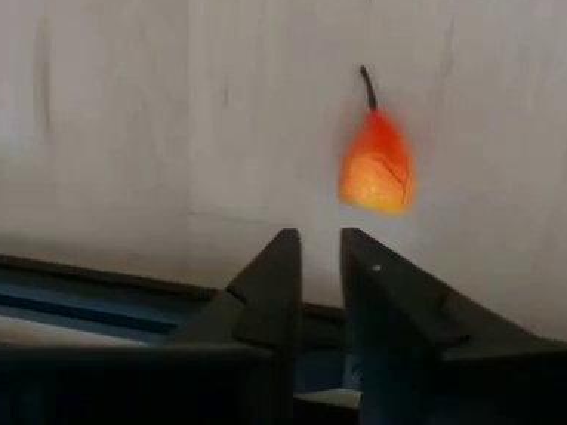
> Must the jaws be moved left so they line up with the longer orange-red fruit?
nope
> After going 10 cm forward, am I still short of the longer orange-red fruit?
nope
